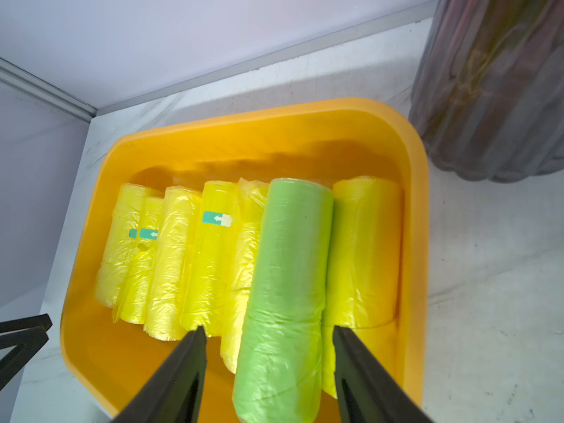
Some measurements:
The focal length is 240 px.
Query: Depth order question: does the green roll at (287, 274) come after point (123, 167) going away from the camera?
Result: no
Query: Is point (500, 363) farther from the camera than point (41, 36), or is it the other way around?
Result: point (41, 36)
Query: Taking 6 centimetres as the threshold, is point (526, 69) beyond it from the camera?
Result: yes
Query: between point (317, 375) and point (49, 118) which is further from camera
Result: point (49, 118)
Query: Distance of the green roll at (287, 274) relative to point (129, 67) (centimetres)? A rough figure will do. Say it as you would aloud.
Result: forty-four centimetres
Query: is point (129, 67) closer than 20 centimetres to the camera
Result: no
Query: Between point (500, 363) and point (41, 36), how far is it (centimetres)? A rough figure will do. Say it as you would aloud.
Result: sixty-four centimetres
